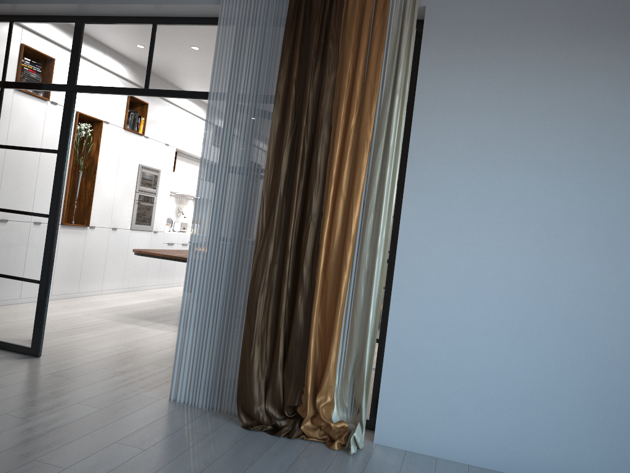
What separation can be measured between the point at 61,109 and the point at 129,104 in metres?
4.21

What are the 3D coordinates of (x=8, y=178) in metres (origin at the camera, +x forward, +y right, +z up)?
(4.43, -2.49, 0.35)

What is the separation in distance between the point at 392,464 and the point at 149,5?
3.44 metres

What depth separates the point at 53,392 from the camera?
11.5 ft

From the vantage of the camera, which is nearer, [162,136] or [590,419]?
[590,419]

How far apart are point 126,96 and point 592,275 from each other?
6701mm

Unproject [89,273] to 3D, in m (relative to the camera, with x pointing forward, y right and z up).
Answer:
(7.46, -3.08, -0.70)

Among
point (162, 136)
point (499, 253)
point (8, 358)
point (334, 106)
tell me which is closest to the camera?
point (499, 253)

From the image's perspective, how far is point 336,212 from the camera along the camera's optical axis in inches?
132

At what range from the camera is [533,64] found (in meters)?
3.19

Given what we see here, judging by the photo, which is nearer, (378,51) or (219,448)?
(219,448)

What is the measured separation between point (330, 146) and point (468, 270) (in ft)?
3.68

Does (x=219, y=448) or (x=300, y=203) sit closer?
(x=219, y=448)

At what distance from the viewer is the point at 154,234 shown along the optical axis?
8.89 metres

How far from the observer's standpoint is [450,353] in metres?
3.22

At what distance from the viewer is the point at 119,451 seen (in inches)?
109

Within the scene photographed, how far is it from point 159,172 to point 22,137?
439cm

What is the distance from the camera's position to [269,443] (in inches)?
123

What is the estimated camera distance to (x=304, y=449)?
309cm

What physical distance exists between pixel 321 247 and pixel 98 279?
17.6 feet

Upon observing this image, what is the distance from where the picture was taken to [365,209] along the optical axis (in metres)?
3.35

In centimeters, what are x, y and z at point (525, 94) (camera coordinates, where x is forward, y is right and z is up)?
(319, 123, 75)

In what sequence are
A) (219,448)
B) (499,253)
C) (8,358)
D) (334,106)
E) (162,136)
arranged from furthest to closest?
(162,136)
(8,358)
(334,106)
(499,253)
(219,448)
